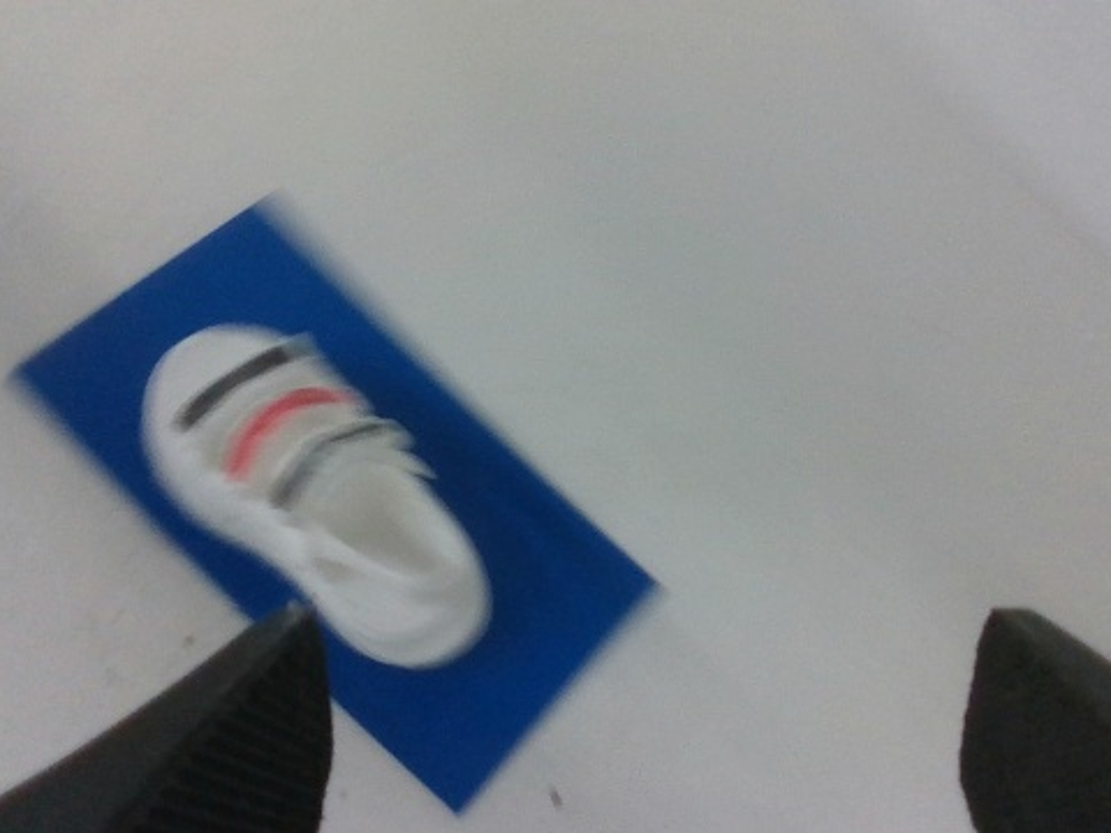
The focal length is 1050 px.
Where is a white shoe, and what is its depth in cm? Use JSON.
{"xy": [290, 470], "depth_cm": 31.2}
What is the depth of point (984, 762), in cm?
11.5
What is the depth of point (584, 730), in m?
0.349
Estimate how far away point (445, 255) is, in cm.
41.5
